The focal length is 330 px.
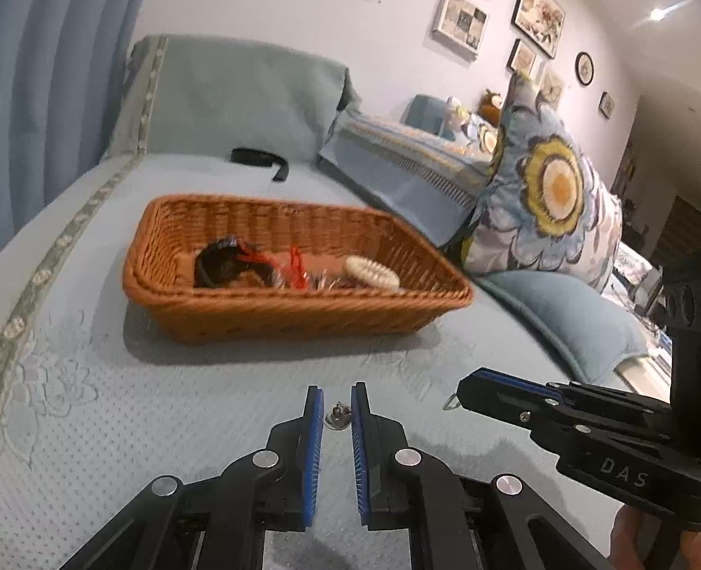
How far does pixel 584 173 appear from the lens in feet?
1.601

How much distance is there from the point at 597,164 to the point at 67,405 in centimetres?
346.8

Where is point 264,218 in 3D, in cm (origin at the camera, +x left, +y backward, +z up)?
(9.4, -34.9, 7.5)

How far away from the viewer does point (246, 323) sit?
0.216 m

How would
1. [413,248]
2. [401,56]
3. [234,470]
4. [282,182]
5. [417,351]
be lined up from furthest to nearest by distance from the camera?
1. [401,56]
2. [282,182]
3. [413,248]
4. [417,351]
5. [234,470]

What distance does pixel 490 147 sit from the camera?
4.203 feet

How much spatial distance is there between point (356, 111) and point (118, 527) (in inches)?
51.04

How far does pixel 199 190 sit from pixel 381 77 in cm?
111.8

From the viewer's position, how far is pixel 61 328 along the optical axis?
0.185 meters

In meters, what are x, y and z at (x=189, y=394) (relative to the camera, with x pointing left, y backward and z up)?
(0.104, -0.183, -0.069)

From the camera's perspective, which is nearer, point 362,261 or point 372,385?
point 372,385

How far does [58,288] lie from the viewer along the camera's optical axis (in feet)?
0.721

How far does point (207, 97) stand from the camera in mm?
883

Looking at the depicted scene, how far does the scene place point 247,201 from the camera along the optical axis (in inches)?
13.17

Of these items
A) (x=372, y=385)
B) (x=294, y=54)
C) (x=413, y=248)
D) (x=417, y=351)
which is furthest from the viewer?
(x=294, y=54)

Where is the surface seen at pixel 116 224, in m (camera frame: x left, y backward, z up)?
(0.314, -0.354, 0.090)

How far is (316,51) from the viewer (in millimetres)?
1087

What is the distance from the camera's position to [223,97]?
905 mm

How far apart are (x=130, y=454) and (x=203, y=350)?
0.099m

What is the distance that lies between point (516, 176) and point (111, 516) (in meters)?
0.617

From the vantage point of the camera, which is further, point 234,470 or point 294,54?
point 294,54

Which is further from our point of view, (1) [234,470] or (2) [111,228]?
(2) [111,228]

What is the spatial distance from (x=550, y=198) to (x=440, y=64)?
1.266 m
